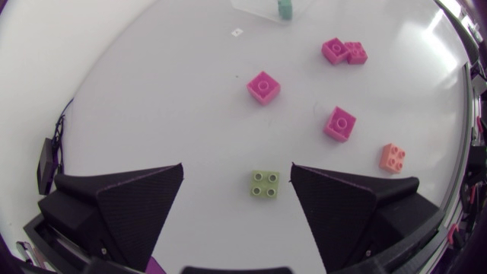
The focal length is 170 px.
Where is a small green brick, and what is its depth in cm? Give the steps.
Pixel: (264, 183)
Edges: (251, 183), (278, 185)
Size in the image = √((278 − 251)² + (185 − 183)²) = 27 px
Physical size ≈ 3.0 cm
Depth = focal length × physical size / size in the image = 170 × 3.0 / 27 = 18.9 cm
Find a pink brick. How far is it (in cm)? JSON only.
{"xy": [340, 122], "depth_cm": 18.3}
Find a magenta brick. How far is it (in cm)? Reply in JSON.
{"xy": [335, 52], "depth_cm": 20.6}
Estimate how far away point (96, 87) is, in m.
0.36
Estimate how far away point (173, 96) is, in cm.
27.1
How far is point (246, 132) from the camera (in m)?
0.22
